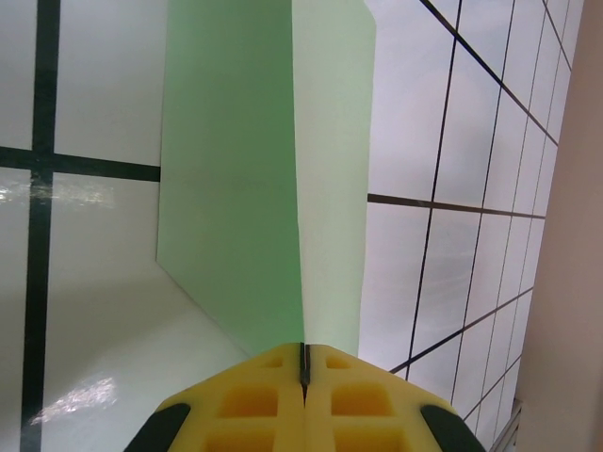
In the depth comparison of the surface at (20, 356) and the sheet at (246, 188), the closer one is the surface at (20, 356).
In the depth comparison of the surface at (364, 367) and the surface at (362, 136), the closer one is the surface at (364, 367).
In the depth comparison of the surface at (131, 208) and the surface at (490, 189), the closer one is the surface at (131, 208).
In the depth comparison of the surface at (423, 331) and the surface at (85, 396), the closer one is the surface at (85, 396).
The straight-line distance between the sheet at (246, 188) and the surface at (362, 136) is 6.9cm.
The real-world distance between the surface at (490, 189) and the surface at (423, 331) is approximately 14.1cm.
